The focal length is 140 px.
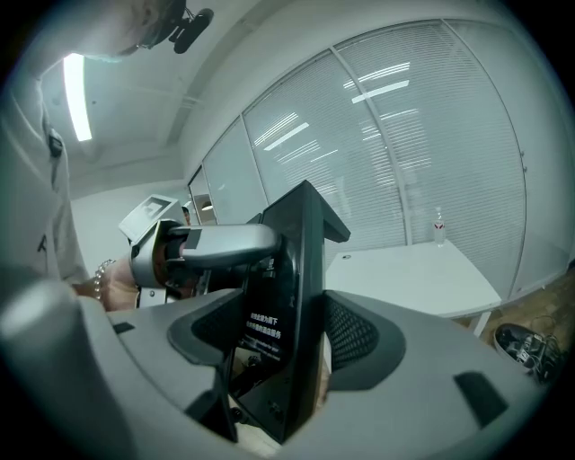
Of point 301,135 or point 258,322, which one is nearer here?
point 258,322

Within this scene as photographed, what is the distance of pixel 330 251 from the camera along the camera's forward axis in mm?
1122

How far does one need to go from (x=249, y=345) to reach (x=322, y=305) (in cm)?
7.9

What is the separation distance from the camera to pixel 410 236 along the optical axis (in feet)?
2.44

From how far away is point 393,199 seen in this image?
2.508 feet

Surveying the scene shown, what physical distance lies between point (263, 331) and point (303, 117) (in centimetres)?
130.3

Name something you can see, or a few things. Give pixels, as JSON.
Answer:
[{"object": "small bottle", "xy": [437, 226]}]

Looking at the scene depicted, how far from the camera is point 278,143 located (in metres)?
1.11

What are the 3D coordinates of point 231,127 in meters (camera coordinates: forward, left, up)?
(1.369, 0.693, 1.231)

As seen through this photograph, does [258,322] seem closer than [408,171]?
Yes

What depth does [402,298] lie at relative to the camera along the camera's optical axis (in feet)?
1.54

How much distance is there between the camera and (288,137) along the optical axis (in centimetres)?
104.8

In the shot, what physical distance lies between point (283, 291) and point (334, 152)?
105.6 centimetres

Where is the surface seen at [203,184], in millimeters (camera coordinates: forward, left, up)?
(2191, 1546, 787)

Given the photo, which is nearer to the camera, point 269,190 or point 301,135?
point 301,135

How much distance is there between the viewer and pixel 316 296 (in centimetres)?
9.9

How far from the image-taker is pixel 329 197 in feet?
3.32

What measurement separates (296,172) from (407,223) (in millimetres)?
932
